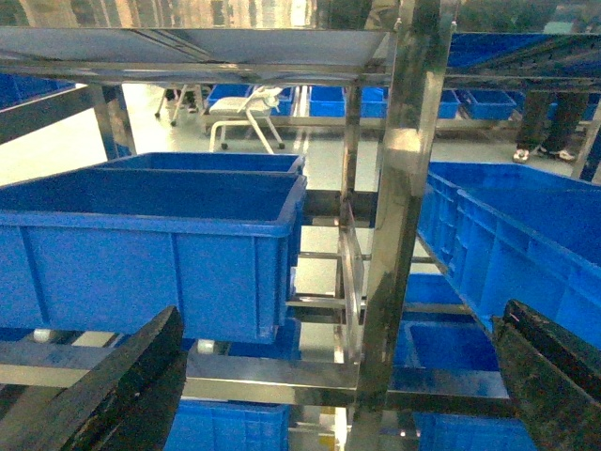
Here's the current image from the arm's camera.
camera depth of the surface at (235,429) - 72.1 cm
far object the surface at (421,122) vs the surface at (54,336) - The surface at (54,336)
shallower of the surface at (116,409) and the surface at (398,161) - The surface at (116,409)
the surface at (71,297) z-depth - 49.6 cm
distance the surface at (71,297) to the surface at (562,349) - 55.7 cm
